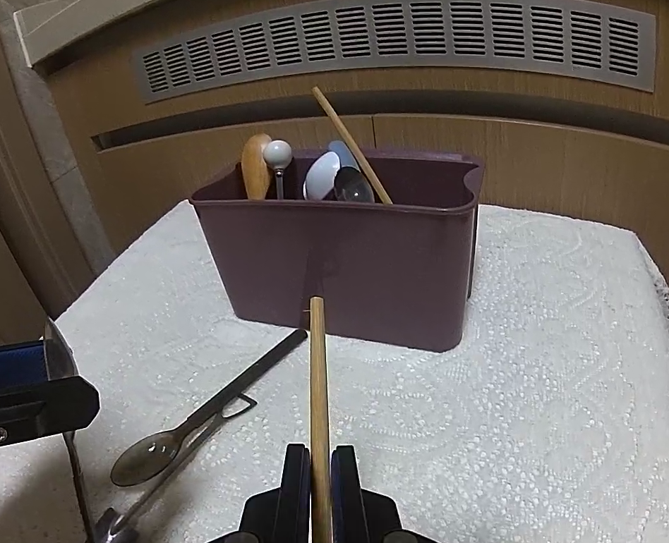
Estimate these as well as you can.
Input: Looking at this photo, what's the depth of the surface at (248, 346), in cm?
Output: roughly 31 cm
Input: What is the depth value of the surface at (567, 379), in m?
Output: roughly 0.24 m
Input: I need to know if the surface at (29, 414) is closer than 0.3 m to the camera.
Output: yes
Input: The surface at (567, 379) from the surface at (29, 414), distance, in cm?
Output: roughly 28 cm
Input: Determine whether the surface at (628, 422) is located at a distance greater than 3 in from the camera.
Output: yes
